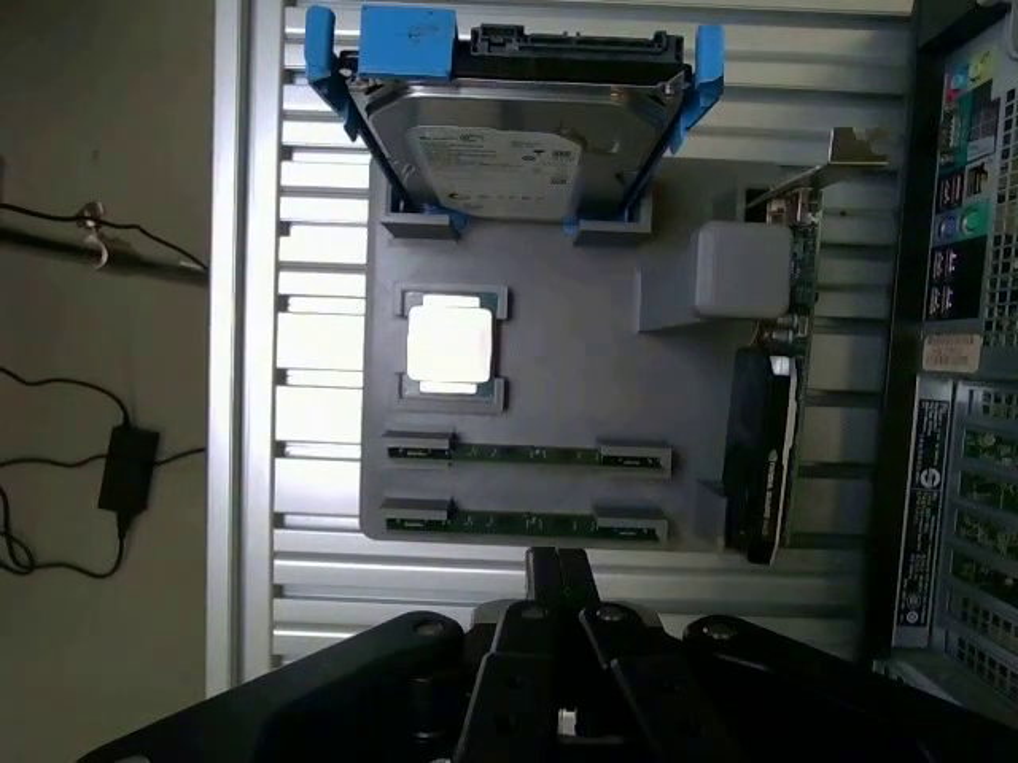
[request] camera to the expansion card at <765, 447> distance pls
A rough figure will do.
[reply] 0.26m.
[request] What width must the gripper clear to close on the black power adapter at <129, 469>? A rough figure will do.
[reply] 0.09m.
[request] Which one's further back, the grey holder tray at <557, 366> or the black power adapter at <129, 469>?
[reply] The black power adapter.
[request] Which is more close to camera, the hard drive at <524, 151> or the square silver processor at <450, 345>?
[reply] The hard drive.
[request] Guess the length of the black power adapter at <129, 469>. A rough figure will do.
[reply] 0.18m.
